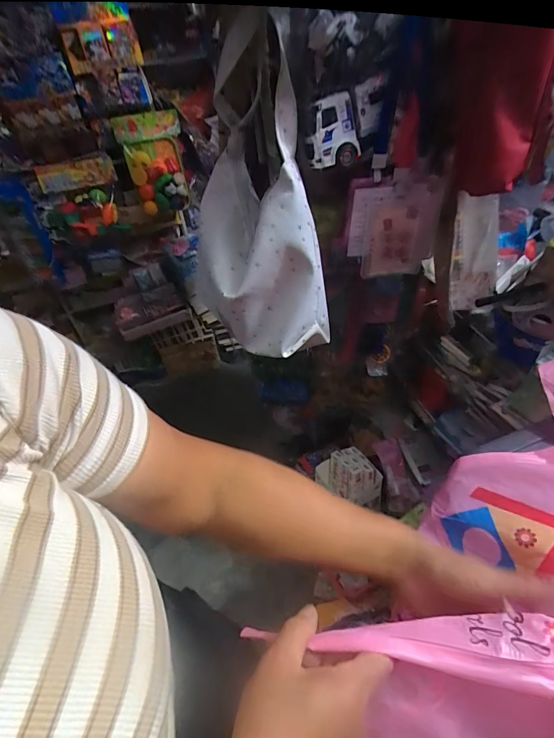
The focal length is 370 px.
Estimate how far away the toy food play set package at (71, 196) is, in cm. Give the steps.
Edges: (87, 155), (87, 239)
Physical size ≈ 29.2 cm
Size in the image = 239 - 155 = 84 px
Distance = focal length × physical size / size in the image = 370 × 29.2 / 84 = 128.6 cm
